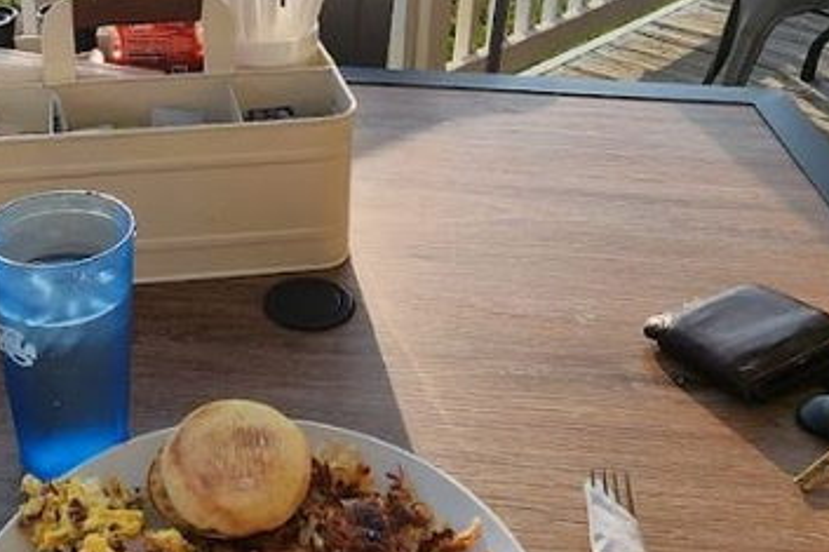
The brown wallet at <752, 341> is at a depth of 71.9 cm.
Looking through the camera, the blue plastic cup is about 60.6 cm away.
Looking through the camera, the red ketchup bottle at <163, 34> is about 85.6 cm away.
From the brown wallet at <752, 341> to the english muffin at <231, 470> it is 34.9 cm.
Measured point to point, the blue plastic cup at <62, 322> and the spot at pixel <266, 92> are 27.7 cm apart.
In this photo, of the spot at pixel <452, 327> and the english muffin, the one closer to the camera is the english muffin.
